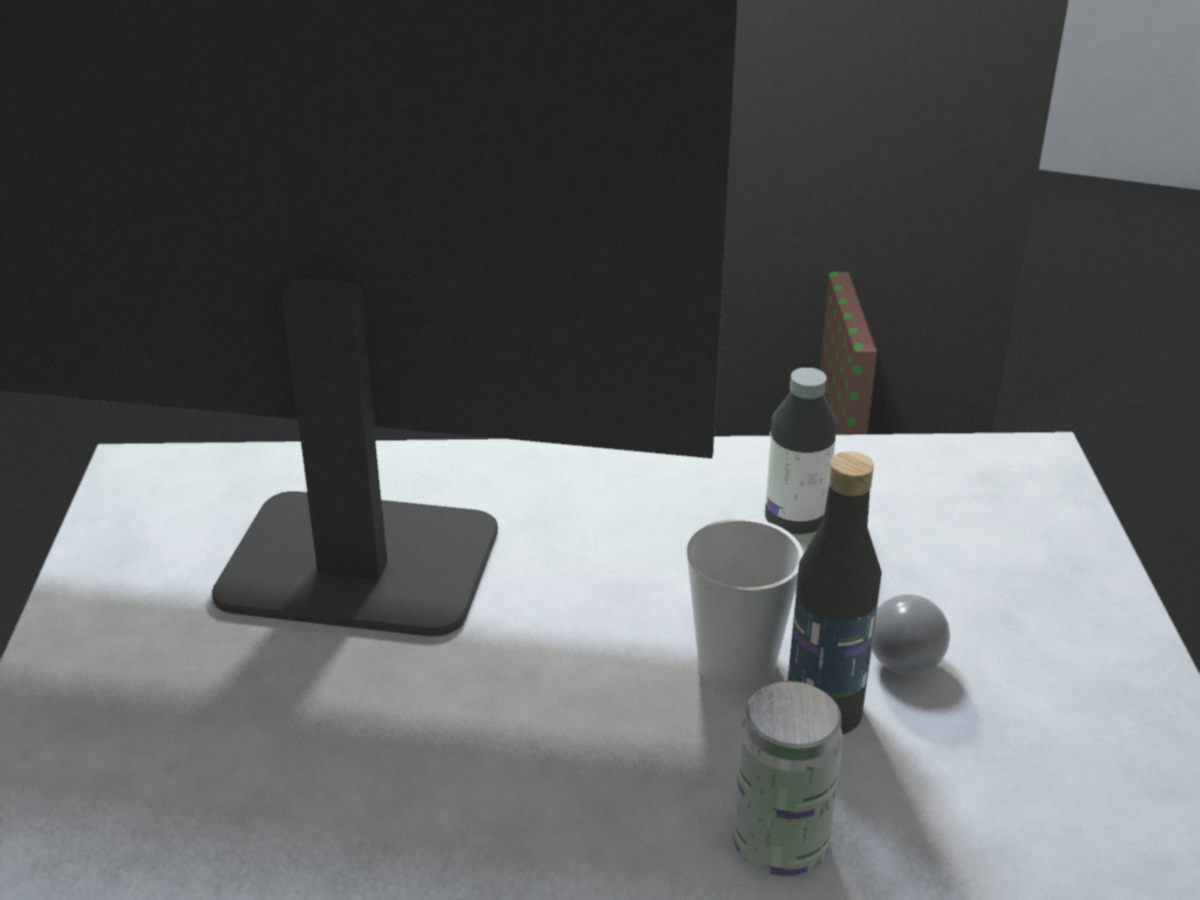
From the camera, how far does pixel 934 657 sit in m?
1.167

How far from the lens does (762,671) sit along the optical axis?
46.21 inches

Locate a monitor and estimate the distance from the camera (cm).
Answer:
(371, 248), 113.4 cm

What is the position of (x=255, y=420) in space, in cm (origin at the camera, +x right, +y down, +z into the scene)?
(-67.9, -5.8, 296.6)

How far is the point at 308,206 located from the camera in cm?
112.3

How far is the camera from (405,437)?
9.569ft

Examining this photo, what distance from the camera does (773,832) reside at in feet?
3.285

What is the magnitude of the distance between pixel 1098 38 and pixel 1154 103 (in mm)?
222

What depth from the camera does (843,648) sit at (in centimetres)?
109.2

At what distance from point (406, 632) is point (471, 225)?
0.345 metres

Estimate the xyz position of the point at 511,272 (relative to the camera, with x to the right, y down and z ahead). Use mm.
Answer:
(-66, -133, 1125)

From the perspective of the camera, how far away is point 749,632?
1.138m

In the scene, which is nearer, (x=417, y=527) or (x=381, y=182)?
(x=381, y=182)

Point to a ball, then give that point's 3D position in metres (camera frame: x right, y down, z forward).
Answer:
(910, 634), at (0.239, 0.142, 1.159)

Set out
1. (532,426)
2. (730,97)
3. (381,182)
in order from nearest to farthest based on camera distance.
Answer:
(730,97) → (381,182) → (532,426)

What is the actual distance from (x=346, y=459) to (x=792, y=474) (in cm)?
38.8

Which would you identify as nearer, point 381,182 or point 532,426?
point 381,182

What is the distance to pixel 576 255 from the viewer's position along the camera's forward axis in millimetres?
1108

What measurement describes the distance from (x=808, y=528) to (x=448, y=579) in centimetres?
32.6
